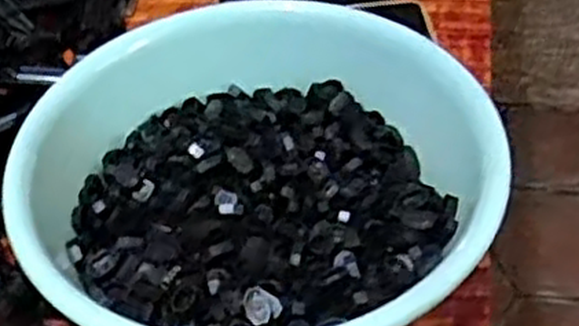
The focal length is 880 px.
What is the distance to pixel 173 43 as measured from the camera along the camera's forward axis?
2.023ft

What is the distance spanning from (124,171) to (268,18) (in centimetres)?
14.7

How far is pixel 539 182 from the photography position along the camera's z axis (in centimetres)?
146.2

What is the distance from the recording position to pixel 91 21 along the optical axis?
29.94 inches

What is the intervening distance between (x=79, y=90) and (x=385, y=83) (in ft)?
0.692

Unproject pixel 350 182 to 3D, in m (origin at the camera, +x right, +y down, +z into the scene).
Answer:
(0.041, 0.013, 0.601)

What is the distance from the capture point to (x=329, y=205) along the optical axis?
0.598 m

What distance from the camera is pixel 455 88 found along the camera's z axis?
0.571 m

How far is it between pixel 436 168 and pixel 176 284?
0.623ft

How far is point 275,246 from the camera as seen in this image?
57.0 cm

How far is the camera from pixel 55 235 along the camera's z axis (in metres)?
0.552

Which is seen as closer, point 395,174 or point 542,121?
point 395,174

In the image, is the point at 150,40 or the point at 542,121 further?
the point at 542,121

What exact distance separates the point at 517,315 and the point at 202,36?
0.840 meters

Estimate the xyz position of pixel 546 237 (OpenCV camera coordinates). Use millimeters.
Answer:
(399, 116, 1378)

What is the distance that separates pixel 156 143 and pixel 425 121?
0.187 meters

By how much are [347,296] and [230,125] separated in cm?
17.1

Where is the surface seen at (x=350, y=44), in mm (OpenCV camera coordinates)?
(42, -83, 617)

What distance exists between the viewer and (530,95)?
1590 millimetres

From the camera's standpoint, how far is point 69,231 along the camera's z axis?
1.868 ft
